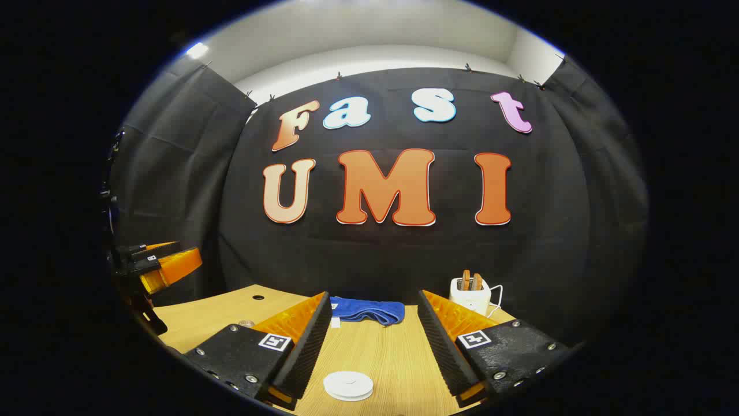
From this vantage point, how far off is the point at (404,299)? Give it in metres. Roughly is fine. Looks like 0.64 metres.
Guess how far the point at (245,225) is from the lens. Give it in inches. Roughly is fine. Looks like 31 inches.
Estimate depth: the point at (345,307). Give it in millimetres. Approximately 619 millimetres.
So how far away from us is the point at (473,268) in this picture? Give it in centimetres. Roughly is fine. Maybe 56 centimetres.
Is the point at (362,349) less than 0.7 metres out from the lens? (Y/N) Y
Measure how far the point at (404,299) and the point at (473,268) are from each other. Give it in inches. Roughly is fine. Looks like 11 inches.
